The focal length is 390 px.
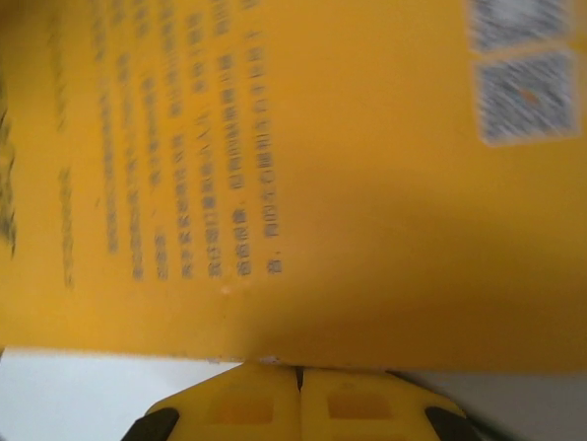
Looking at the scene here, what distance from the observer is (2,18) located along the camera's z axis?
0.11 meters

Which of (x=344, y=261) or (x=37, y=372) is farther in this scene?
(x=37, y=372)

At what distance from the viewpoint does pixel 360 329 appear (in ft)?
0.24

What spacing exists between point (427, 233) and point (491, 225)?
0.01 m

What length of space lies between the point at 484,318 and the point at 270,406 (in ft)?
0.13

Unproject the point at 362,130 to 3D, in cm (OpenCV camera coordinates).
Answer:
(1.3, -1.6, 7.1)

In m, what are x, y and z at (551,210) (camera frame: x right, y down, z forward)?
(0.041, -0.002, 0.062)

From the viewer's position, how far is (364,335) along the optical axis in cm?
7.4

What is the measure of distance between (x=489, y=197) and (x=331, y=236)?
0.092ft

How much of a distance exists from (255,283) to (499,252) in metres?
0.05

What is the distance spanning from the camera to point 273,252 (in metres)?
0.08

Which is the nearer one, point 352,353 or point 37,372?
point 352,353

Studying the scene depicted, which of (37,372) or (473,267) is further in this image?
(37,372)

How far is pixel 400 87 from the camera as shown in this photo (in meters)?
0.07

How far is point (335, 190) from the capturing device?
0.07 meters

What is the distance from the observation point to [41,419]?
0.13 meters

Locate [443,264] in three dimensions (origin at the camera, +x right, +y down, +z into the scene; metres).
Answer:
(0.026, 0.008, 0.068)

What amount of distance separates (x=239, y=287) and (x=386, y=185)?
0.120 ft

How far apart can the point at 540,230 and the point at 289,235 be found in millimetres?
44

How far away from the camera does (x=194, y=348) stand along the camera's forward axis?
8.8 centimetres

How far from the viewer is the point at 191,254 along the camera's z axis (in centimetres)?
8.6
